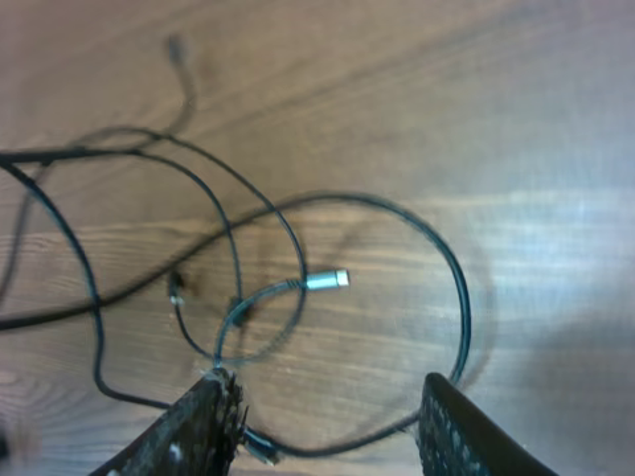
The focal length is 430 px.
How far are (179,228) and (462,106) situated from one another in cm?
25.9

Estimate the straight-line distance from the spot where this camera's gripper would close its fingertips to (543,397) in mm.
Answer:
189

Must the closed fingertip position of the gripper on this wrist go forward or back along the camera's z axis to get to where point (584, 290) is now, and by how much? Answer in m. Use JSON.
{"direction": "forward", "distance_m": 0.131}

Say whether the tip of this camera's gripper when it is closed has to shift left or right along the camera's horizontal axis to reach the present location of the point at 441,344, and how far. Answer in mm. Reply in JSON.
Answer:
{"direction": "right", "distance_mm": 73}

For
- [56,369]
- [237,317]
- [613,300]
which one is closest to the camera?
[613,300]

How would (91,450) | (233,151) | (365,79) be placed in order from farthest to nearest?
(91,450) → (233,151) → (365,79)

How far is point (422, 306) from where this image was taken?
27.0 centimetres

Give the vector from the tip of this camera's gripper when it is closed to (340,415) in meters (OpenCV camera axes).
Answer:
(0.012, 0.086, 0.196)

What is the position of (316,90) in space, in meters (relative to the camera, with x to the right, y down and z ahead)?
(0.000, -0.114, 0.330)

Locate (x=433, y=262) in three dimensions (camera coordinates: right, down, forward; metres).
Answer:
(0.073, 0.015, 0.269)

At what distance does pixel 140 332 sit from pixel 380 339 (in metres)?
0.236

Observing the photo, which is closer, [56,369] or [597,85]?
[597,85]

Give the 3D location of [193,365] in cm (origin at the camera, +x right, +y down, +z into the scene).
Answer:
(-10.3, 10.7, 36.3)

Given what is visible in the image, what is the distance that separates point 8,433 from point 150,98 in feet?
1.328

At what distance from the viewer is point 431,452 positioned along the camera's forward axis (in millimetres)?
84

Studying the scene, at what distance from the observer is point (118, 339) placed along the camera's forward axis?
415 millimetres

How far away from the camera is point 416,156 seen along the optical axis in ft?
0.930

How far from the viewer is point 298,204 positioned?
327mm

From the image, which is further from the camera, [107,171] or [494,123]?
[107,171]

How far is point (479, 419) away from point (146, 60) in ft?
1.561

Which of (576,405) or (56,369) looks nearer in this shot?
(576,405)

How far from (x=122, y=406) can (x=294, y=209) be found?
0.825 feet

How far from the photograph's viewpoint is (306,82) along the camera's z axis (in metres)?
0.337

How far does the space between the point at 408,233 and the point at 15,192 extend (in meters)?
0.517

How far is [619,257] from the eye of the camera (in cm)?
21.9

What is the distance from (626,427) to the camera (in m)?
0.210

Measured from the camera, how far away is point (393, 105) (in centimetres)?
29.6
